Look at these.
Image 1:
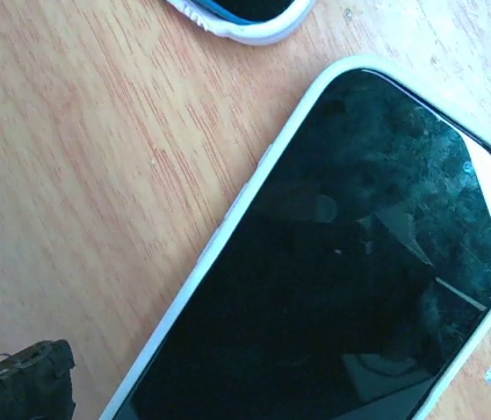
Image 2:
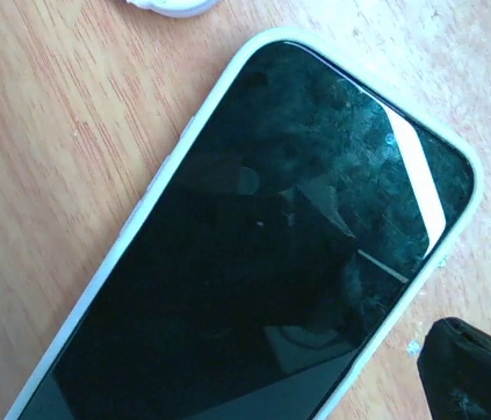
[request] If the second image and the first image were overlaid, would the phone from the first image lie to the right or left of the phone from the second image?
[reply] right
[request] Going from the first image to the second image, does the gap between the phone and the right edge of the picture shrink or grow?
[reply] grow
